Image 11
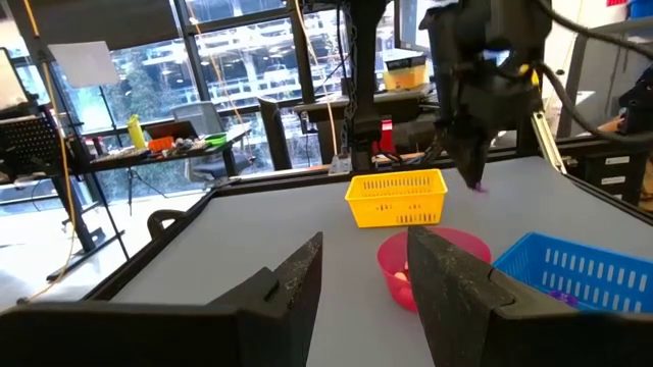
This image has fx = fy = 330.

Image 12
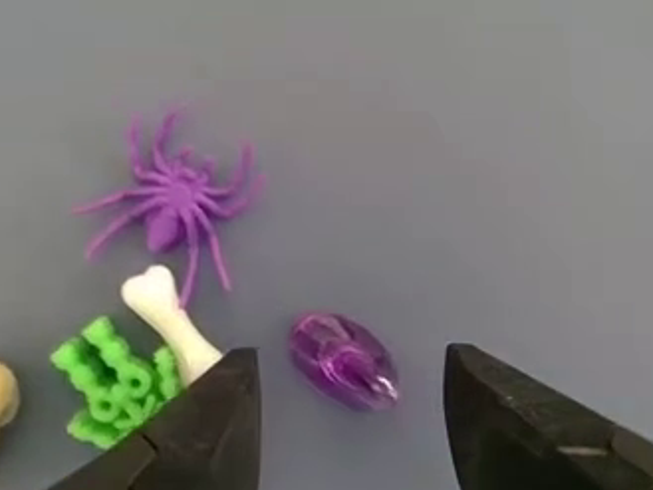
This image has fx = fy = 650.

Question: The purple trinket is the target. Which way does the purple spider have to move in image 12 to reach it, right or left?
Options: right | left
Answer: right

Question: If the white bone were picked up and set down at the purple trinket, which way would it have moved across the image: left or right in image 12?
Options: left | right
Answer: right

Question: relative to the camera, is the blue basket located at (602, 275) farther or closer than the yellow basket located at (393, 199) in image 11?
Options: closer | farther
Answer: closer

